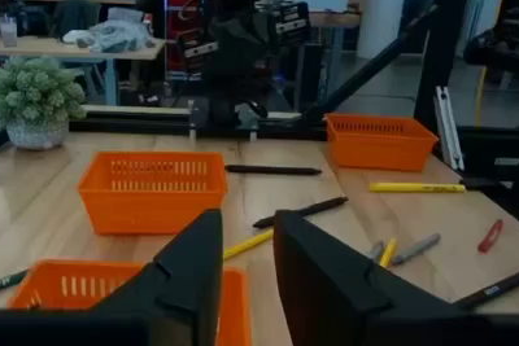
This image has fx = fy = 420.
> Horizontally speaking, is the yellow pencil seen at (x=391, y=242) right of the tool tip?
yes
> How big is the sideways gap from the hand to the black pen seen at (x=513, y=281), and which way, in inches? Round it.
In the left-right direction, the black pen seen at (x=513, y=281) is displaced from the claw by 11 in to the right.
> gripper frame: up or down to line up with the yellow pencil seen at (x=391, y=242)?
To aim directly at the yellow pencil seen at (x=391, y=242), the end effector must shift, in its own frame, down.
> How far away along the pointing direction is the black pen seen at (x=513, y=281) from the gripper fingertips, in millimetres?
Along the gripper's pointing direction, the black pen seen at (x=513, y=281) lies ahead of the fingertips by 233 mm.
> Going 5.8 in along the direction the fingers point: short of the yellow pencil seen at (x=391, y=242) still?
yes
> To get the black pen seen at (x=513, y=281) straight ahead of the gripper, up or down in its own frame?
In the gripper's own frame, the vertical direction toward the black pen seen at (x=513, y=281) is down.
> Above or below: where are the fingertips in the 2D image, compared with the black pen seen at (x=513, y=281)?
The fingertips appear above the black pen seen at (x=513, y=281) in the 2D image.
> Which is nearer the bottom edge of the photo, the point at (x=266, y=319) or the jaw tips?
The point at (x=266, y=319) is nearer the bottom of the photo than the jaw tips.
